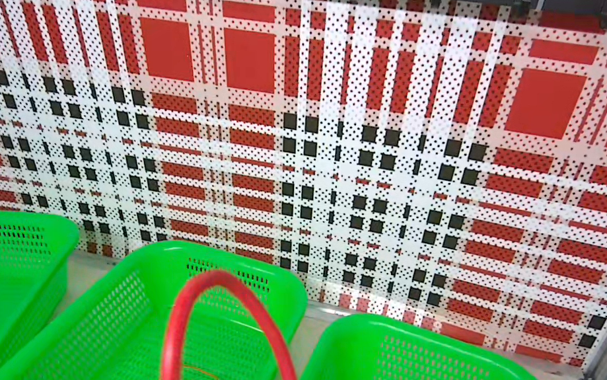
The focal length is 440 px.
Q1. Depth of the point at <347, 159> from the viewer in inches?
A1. approx. 24.9 inches

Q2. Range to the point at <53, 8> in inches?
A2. approx. 24.8 inches

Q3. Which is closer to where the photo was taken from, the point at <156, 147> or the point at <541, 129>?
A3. the point at <541, 129>

